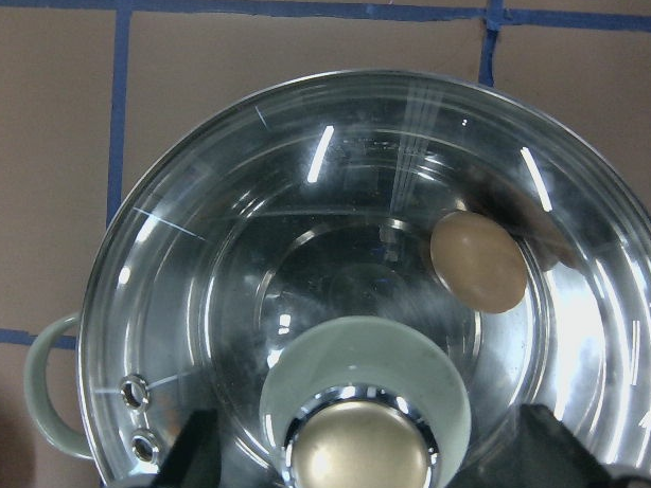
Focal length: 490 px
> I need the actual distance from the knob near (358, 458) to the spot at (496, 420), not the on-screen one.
That's roughly 16.9 cm.
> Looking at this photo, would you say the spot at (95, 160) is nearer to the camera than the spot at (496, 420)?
no
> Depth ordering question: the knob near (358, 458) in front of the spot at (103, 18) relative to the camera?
yes
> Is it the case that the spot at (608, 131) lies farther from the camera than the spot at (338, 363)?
yes
